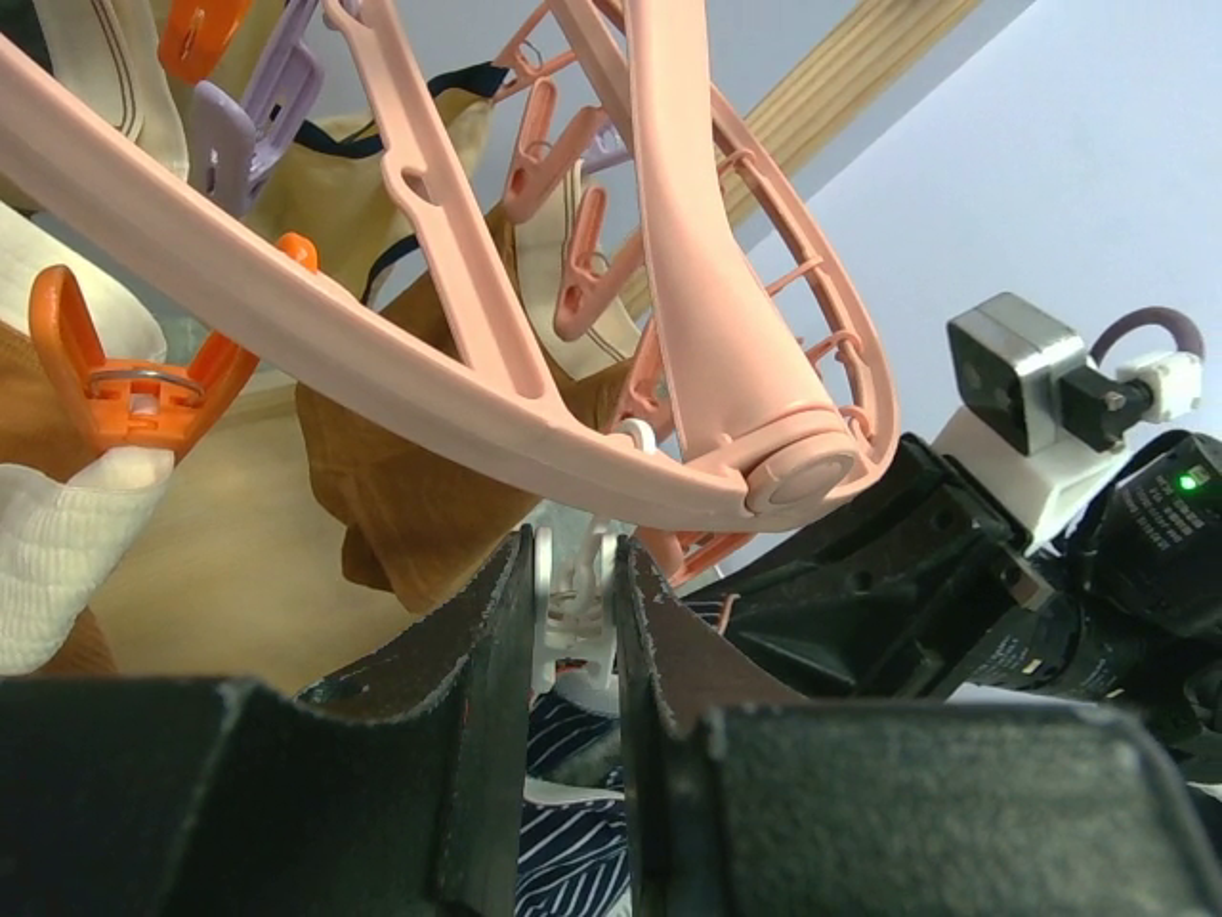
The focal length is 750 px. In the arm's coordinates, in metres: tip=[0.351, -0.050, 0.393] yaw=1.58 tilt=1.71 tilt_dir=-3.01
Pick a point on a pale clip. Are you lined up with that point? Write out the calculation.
Pale clip: pixel (571, 621)
Spot straight below the gripper: (578, 552)
Gap right in the picture ≈ 0.002 m
Gap up in the picture ≈ -0.014 m
Picture right, in the arm's axes = (cos(yaw), sin(yaw)) = (cos(1.58), sin(1.58)) = (-0.009, 1.000)
Picture up, in the arm's axes = (-sin(yaw), cos(yaw)) = (-1.000, -0.009)
Move = gap right × picture right + gap up × picture up = 0.002 × (-0.009, 1.000) + (-0.014) × (-1.000, -0.009) = (0.014, 0.002) m
Goal = tip + move = (0.351, -0.050) + (0.014, 0.002) = (0.365, -0.048) m
Distance to move = √(0.014² + 0.002²) = 0.014 m
Lined up (within 0.02 m)? 0.014 < 0.02, so yes
